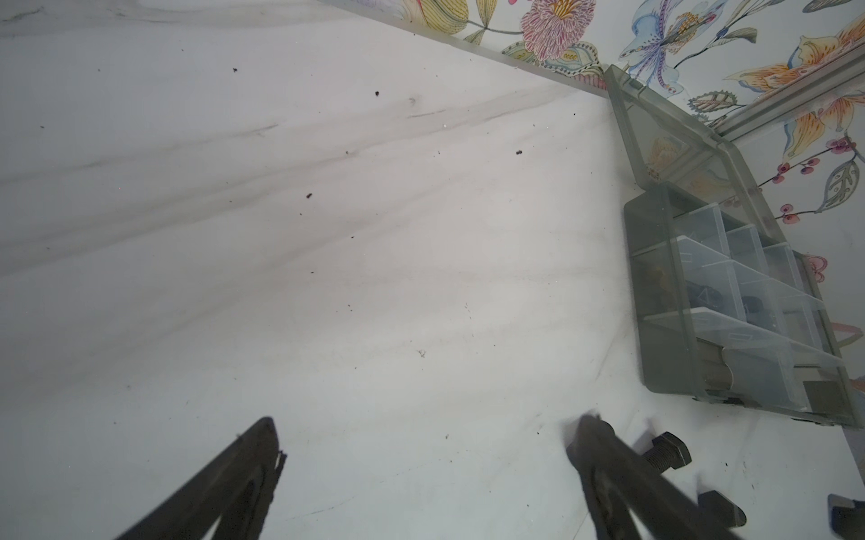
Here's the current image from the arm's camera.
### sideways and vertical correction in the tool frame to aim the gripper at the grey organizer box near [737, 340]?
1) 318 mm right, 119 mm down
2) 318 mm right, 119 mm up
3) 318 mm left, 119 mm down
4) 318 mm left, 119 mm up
1

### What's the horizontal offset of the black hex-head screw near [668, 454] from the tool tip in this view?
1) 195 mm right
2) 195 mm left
1

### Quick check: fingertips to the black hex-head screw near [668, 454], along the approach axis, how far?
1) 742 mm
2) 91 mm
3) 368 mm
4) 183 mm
2

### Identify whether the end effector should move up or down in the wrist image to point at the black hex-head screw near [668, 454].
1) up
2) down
2

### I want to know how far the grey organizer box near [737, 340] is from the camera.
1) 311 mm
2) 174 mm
1

